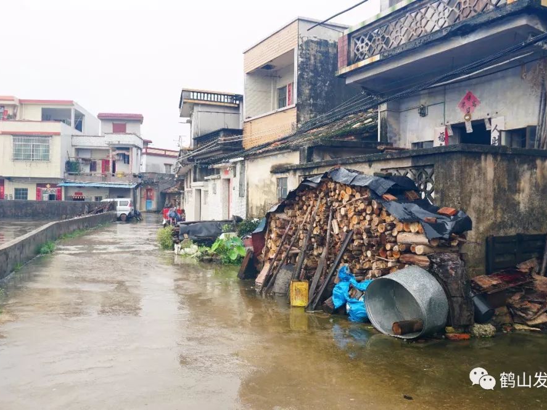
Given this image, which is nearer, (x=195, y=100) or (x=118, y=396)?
(x=118, y=396)

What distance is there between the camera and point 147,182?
161 feet

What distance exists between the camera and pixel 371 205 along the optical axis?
8.22 meters

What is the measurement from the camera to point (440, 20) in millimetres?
10437

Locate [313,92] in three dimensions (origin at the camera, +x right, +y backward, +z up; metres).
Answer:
(1.62, -20.15, 4.59)

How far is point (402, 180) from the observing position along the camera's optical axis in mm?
8291

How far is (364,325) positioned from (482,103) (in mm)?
6202

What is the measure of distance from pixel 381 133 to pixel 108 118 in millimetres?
43463

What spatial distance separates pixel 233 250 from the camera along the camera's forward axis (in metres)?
14.1

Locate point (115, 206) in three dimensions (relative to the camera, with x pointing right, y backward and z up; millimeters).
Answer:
(-12684, -39106, -145)

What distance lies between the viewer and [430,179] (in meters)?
8.14

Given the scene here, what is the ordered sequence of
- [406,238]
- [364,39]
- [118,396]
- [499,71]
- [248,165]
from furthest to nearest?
[248,165]
[364,39]
[499,71]
[406,238]
[118,396]

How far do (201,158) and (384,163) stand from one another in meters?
18.4

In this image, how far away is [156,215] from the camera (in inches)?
1864

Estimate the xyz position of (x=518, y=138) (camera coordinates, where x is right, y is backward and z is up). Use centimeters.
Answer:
(513, -1055, 139)

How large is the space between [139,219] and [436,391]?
34.9 m

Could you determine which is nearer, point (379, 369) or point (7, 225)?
point (379, 369)

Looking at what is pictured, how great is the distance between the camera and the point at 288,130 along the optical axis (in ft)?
66.6

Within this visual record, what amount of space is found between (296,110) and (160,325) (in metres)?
14.0

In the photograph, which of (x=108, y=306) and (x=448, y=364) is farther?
(x=108, y=306)

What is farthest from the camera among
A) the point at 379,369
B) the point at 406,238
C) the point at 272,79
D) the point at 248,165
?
the point at 272,79

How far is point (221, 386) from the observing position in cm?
504

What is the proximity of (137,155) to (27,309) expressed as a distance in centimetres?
4308
